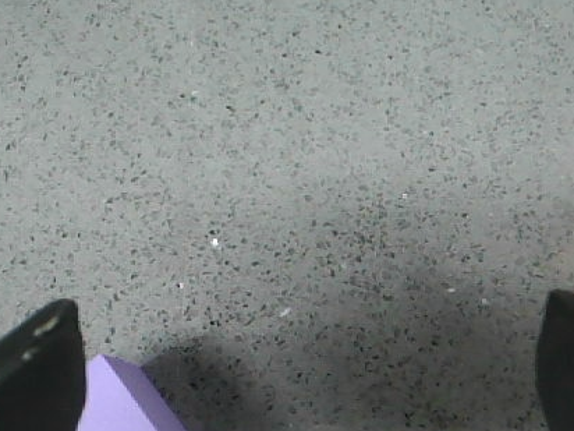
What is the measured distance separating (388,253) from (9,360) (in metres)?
0.210

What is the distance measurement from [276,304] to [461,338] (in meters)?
0.076

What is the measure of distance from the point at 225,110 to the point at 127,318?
3.86 inches

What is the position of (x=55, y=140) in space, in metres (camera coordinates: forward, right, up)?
(0.302, -0.101, 0.033)

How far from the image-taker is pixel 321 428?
27.0 centimetres

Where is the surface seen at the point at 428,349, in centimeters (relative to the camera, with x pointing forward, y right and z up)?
(27.9, 5.7, -5.3)

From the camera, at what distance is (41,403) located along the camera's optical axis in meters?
0.102

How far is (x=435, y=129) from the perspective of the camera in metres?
0.305

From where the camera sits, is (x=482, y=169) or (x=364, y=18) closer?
(x=482, y=169)

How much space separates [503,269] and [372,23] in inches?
5.08

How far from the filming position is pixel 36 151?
301mm

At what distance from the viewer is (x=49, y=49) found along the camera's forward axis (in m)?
0.314

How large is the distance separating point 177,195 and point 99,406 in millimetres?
105

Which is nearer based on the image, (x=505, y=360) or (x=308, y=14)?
(x=505, y=360)

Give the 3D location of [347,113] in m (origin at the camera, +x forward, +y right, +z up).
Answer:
(0.307, 0.027, 0.046)

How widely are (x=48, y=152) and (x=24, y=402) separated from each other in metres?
0.221

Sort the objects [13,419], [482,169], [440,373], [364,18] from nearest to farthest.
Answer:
1. [13,419]
2. [440,373]
3. [482,169]
4. [364,18]

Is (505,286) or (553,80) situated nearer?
(505,286)

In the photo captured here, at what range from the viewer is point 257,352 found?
0.911ft

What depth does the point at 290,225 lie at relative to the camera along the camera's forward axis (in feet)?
0.958

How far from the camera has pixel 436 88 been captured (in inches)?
12.24

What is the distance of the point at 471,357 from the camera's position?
278 mm

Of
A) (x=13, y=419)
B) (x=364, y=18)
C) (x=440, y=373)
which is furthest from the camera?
(x=364, y=18)
